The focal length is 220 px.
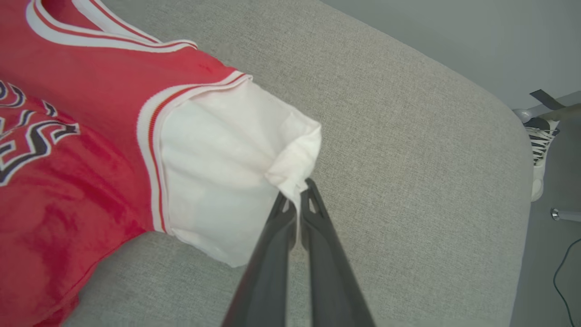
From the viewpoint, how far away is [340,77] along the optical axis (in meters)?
0.23

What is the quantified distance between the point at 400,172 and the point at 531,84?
1.209ft

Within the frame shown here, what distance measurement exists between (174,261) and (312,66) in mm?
210

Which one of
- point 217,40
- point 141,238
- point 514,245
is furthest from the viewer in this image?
point 514,245

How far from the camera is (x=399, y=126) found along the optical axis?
8.94 inches

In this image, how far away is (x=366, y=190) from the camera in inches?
8.17

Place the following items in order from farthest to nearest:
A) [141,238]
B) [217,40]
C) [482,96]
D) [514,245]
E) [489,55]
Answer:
[489,55] > [482,96] > [514,245] > [217,40] > [141,238]

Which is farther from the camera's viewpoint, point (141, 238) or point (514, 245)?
point (514, 245)

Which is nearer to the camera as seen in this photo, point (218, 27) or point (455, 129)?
point (218, 27)

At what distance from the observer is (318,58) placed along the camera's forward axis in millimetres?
225

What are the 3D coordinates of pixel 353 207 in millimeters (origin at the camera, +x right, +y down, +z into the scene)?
(58, 41, 202)

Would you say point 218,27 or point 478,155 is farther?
point 478,155

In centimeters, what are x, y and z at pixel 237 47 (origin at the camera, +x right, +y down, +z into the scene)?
(-4.9, -10.8, 20.9)

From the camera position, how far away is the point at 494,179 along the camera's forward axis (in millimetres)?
244

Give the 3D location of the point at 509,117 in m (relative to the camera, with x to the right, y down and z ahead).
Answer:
(0.278, -0.056, 0.274)

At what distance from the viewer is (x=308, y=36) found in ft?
0.75

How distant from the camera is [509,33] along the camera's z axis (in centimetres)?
31.1

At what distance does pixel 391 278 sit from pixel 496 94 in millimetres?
436

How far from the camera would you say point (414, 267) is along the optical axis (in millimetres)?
205

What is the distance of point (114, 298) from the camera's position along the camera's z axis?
16.0 centimetres

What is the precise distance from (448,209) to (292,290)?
173 millimetres

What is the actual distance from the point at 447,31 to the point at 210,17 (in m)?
0.37

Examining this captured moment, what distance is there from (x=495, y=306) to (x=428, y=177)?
155mm
